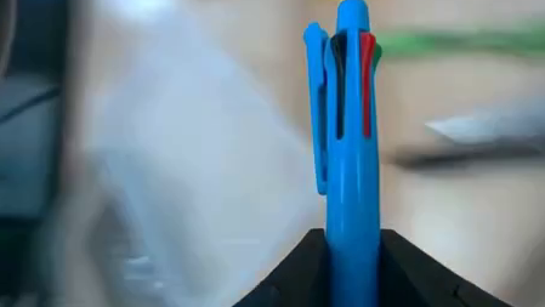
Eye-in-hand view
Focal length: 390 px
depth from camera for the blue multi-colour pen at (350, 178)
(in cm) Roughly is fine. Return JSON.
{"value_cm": 9}

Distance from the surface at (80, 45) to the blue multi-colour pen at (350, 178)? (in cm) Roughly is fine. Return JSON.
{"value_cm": 51}

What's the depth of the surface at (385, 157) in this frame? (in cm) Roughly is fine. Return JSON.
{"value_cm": 21}

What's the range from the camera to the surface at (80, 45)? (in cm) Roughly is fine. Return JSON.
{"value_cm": 51}

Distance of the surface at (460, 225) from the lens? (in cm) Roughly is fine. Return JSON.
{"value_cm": 18}

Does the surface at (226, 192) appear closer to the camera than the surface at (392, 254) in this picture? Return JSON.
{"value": false}

